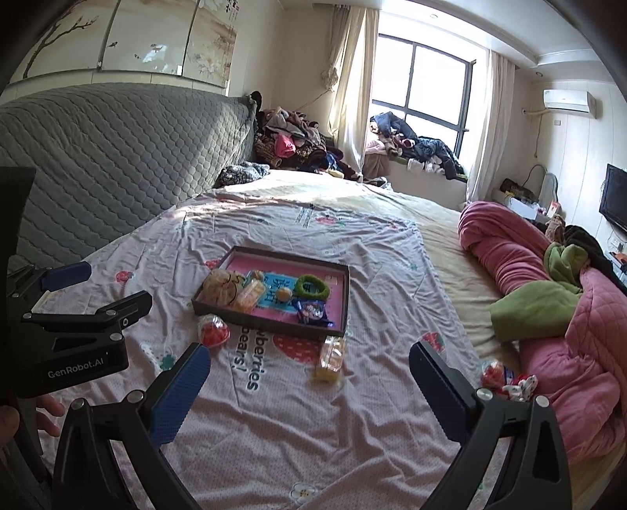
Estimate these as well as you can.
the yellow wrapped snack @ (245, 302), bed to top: 21 millimetres
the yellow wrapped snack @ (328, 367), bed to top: 18 millimetres
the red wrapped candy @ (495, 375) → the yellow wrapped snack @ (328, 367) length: 325 millimetres
